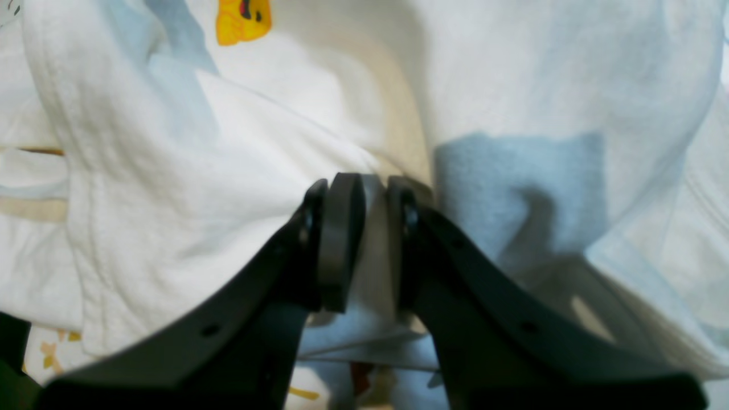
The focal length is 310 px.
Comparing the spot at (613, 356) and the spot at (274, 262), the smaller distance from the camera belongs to the spot at (613, 356).
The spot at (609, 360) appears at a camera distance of 2 inches.
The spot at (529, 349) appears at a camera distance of 2 inches.
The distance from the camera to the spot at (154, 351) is 2 inches.
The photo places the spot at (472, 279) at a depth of 3 inches.
